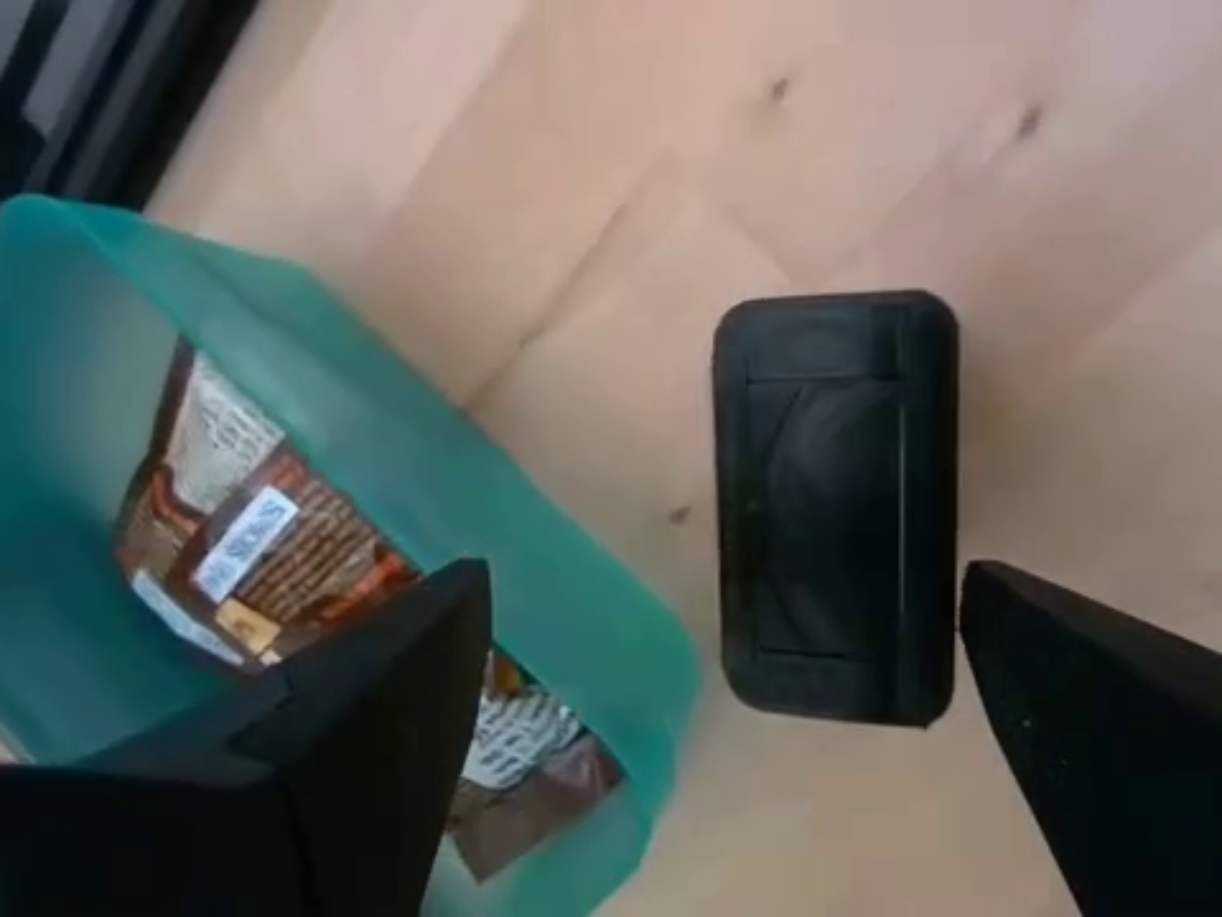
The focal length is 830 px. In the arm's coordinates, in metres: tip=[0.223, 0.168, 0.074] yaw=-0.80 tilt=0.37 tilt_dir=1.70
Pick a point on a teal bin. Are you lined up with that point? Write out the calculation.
Teal bin: at (57, 332)
Going straight down, the gripper lands at: (725, 608)
Error right in the picture ~ -0.164 m
Error up in the picture ~ 0.039 m
Picture right, in the arm's axes = (cos(yaw), sin(yaw)) = (cos(-0.80), sin(-0.80)) = (0.697, -0.717)
Picture up, in the arm's axes = (-sin(yaw), cos(yaw)) = (0.717, 0.697)
Move = error right * picture right + error up * picture up = -0.164 * (0.697, -0.717) + 0.039 * (0.717, 0.697) = (-0.086, 0.145) m
Goal = tip + move = (0.223, 0.168) + (-0.086, 0.145) = (0.137, 0.313) m
Distance to move = sqrt((-0.086)**2 + 0.145**2) = 0.169 m
Lined up (within 0.02 m)? 0.169 >= 0.02, so no
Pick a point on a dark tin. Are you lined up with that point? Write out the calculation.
Dark tin: at (831, 505)
Going straight down, the gripper lands at: (725, 608)
Error right in the picture ~ 0.013 m
Error up in the picture ~ 0.015 m
Picture right, in the arm's axes = (cos(yaw), sin(yaw)) = (cos(-0.80), sin(-0.80)) = (0.697, -0.717)
Picture up, in the arm's axes = (-sin(yaw), cos(yaw)) = (0.717, 0.697)
Move = error right * picture right + error up * picture up = 0.013 * (0.697, -0.717) + 0.015 * (0.717, 0.697) = (0.020, 0.001) m
Goal = tip + move = (0.223, 0.168) + (0.020, 0.001) = (0.243, 0.169) m
Distance to move = sqrt(0.020**2 + 0.001**2) = 0.02002 m
Lined up (within 0.02 m)? 0.02002 >= 0.02, so no
